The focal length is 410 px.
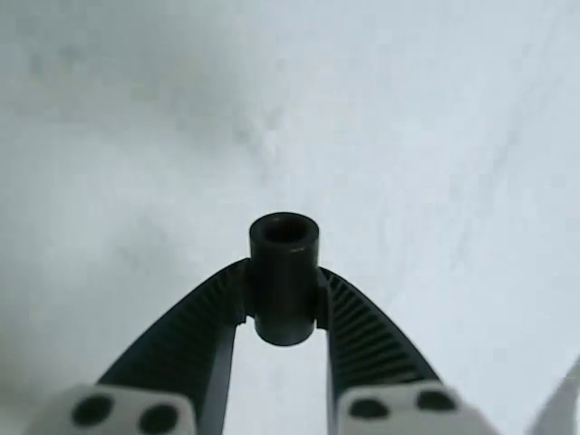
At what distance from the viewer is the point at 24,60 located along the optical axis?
17.3 cm

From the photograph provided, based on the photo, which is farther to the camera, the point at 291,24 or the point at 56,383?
the point at 56,383

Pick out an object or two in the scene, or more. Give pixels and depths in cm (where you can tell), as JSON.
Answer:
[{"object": "black sleeve", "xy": [285, 243]}, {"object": "bare white table", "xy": [137, 119], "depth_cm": 18.1}]

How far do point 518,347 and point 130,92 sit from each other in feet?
0.76

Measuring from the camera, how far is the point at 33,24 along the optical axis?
170 millimetres

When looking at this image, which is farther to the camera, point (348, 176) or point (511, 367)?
point (511, 367)

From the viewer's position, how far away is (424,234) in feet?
0.66

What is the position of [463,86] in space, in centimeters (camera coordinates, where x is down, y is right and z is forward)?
(-6.0, 7.5, 18.7)

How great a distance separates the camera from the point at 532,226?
0.670 feet

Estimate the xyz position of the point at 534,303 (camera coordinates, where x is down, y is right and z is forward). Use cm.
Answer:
(4.4, 12.3, 21.4)

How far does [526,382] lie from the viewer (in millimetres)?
224

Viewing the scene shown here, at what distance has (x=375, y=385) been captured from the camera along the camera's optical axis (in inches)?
3.18

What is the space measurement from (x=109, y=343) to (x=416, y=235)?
162 mm

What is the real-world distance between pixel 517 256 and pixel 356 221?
0.09 meters

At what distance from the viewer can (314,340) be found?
211 millimetres

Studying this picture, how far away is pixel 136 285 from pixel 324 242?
9.4 centimetres

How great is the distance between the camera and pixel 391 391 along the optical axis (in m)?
0.08

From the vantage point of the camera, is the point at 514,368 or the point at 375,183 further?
the point at 514,368
